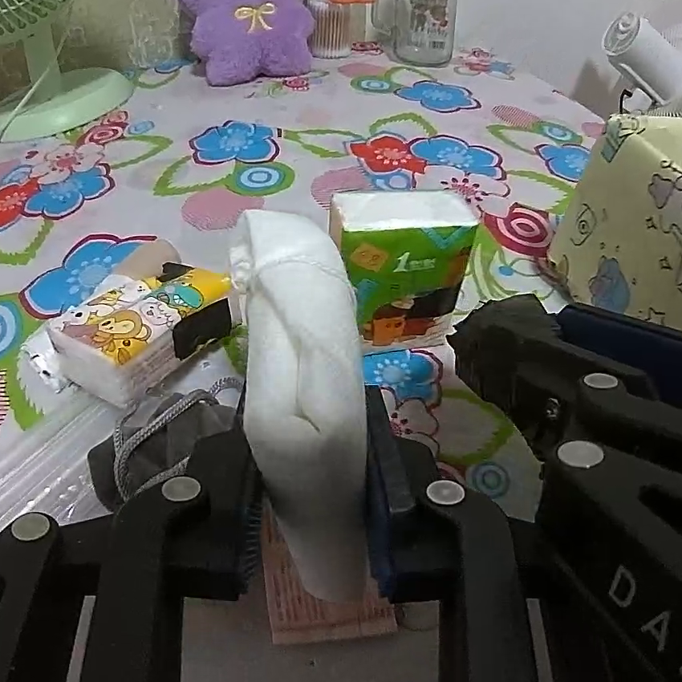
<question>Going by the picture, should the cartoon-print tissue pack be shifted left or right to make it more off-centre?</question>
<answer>left</answer>
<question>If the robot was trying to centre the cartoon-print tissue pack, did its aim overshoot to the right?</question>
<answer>yes</answer>
